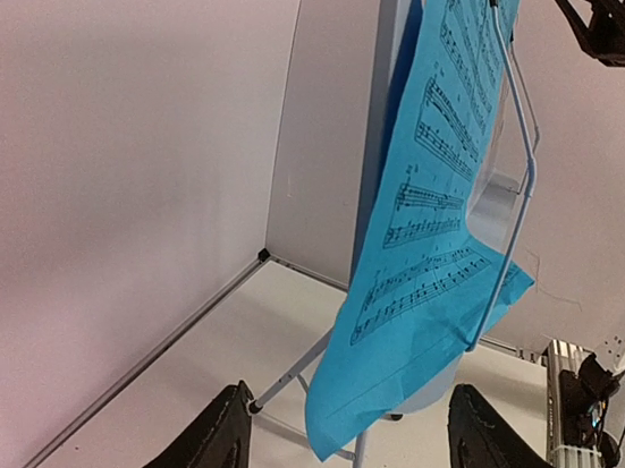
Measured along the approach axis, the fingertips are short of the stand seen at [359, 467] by 6.2 in.
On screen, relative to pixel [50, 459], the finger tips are higher.
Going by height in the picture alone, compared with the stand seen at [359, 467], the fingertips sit higher.
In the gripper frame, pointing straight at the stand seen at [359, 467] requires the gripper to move down.
